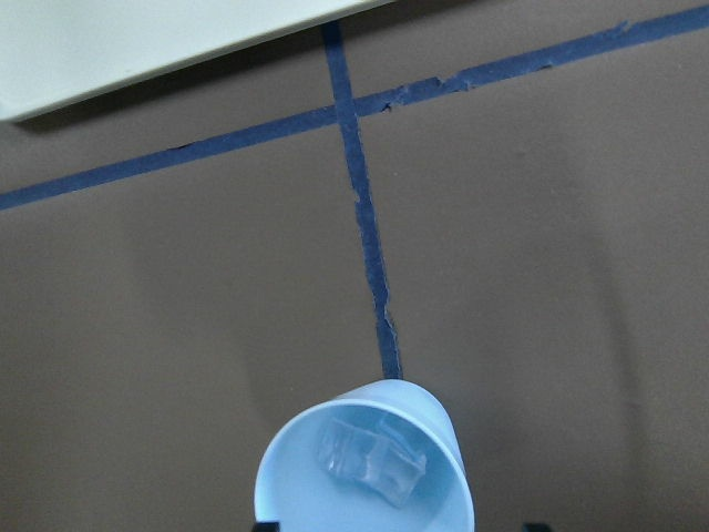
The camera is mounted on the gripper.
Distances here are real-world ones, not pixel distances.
How far off is the spot at pixel (198, 345) from the spot at pixel (437, 398)? Roughly is fine. Write numbers in words.
Thirteen centimetres

Is the spot at pixel (198, 345) less than 60 centimetres away from where the picture was taken? Reply YES or NO.
YES

Please report the distance between the lens and the spot at pixel (437, 398). Roughly is fine. Write numbers in words.
Twenty-five centimetres

I'd like the distance from the camera to the spot at pixel (379, 450). Roughly is fine. Write numbers in words.
Twenty-five centimetres

Any idea how far the spot at pixel (201, 484) is from the spot at pixel (218, 215)? Roughly is fine. Write numbers in words.
Fifteen centimetres

which is deeper the spot at pixel (24, 299) or the spot at pixel (574, 450)
The spot at pixel (24, 299)

Please verify whether the lens is less than 60 centimetres from the spot at pixel (218, 215). Reply YES or NO.
YES

